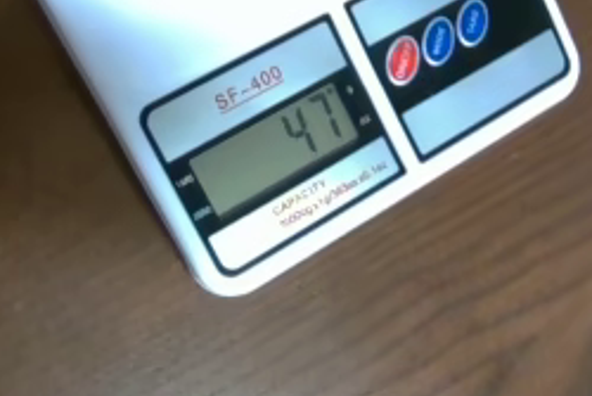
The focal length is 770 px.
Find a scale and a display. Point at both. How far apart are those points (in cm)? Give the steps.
Scale: at (311, 62), depth ~ 23.2 cm
Display: at (306, 129), depth ~ 23.1 cm
Gap in the image plane ~ 2.0 cm
Depth gap = 23.2 - 23.1 = 0.1 cm
Straight-line distance = sqrt(gap in the image plane**2 + depth gap**2) = sqrt(2.0**2 + 0.1**2) = 2.0 cm
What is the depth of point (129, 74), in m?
0.216
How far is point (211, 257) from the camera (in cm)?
22.2
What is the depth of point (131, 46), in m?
0.216
